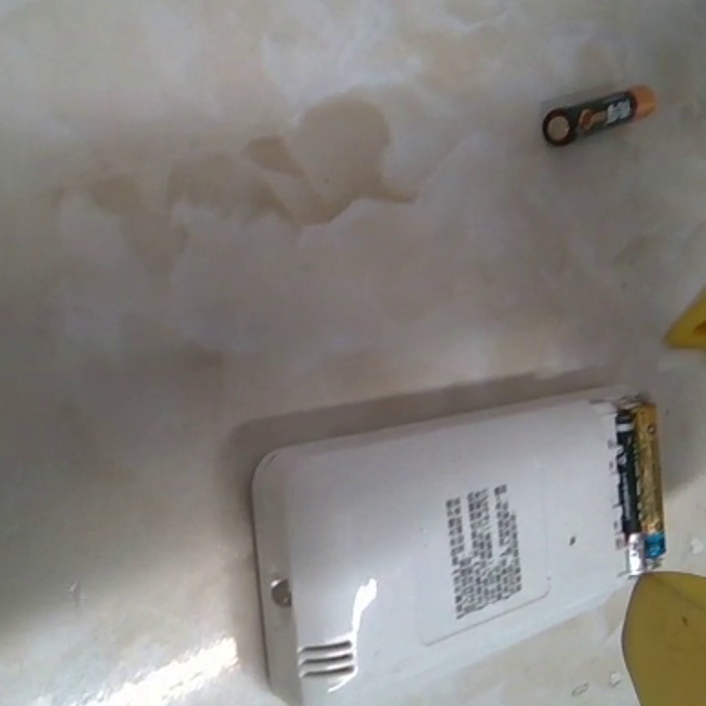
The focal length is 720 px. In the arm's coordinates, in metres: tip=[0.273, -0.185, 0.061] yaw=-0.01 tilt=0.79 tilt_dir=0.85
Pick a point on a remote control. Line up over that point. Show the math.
Remote control: pixel (437, 544)
Where the gripper would land: (143, 548)
Gap right in the image ≈ 0.056 m
Gap up in the image ≈ -0.001 m
Image right, in the arm's axes = (cos(yaw), sin(yaw)) = (cos(-0.01), sin(-0.01)) = (1.000, -0.010)
Image up, in the arm's axes = (-sin(yaw), cos(yaw)) = (0.010, 1.000)
Move = gap right × image right + gap up × image up = 0.056 × (1.000, -0.010) + (-0.001) × (0.010, 1.000) = (0.056, -0.002) m
New position = tip + move = (0.273, -0.185) + (0.056, -0.002) = (0.329, -0.187) m
Length of the move = √(0.056² + (-0.002)²) = 0.056 m
Lined up before moving (within 0.02 m)? 0.056 ≥ 0.02, so no
